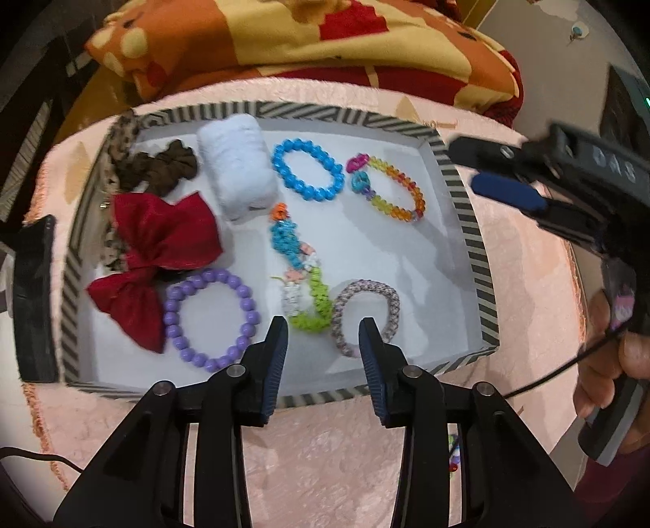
Question: Please report the distance between the lens and point (300, 399).
Answer: 12.6 centimeters.

Question: Would point (416, 128) be more than 50 centimeters from the camera in this shot?
Answer: No.

Question: Need to know how much deeper point (270, 109) is than point (341, 427).
Answer: 3.0 centimeters.

